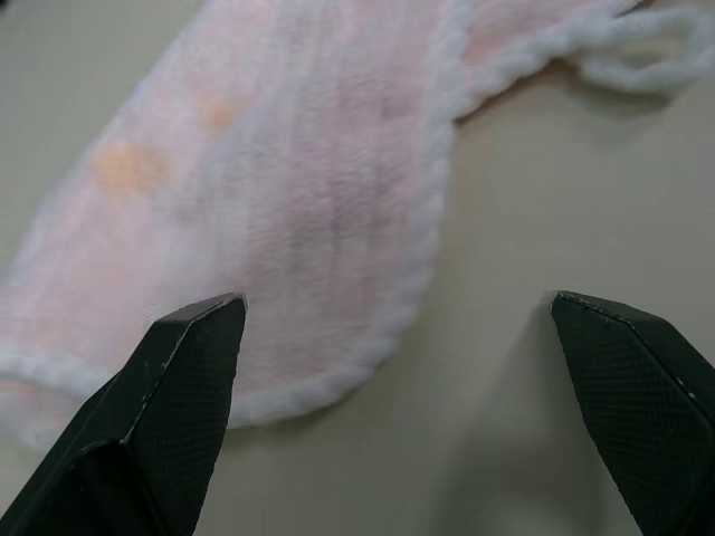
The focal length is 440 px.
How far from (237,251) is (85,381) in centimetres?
6.5

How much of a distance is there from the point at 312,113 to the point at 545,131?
0.222ft

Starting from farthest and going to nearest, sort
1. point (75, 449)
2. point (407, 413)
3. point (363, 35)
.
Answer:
point (363, 35) → point (407, 413) → point (75, 449)

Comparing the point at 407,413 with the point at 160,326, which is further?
the point at 407,413

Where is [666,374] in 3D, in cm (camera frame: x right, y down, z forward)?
(4.5, 1.5, 6.4)

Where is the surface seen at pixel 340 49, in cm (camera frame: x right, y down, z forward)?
(-0.6, -7.2, 14.3)

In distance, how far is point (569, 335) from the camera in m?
0.09

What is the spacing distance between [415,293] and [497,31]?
7.6 centimetres

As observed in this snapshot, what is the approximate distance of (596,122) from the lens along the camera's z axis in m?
0.11

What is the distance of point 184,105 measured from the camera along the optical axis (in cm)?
17.8

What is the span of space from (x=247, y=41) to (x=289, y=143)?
0.07 meters

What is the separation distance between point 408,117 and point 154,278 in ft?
0.31

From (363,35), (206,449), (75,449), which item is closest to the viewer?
(75,449)

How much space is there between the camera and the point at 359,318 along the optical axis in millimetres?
111

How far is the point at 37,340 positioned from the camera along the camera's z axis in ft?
0.50

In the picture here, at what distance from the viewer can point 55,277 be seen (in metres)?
0.16

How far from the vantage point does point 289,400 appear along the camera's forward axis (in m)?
0.11

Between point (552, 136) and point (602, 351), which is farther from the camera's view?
point (552, 136)

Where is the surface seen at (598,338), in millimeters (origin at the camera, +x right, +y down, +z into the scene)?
(44, 13, 80)

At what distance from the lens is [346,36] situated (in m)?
0.14

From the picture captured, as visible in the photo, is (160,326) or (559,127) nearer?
(160,326)

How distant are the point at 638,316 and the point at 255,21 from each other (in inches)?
6.91

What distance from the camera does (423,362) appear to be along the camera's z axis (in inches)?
4.07
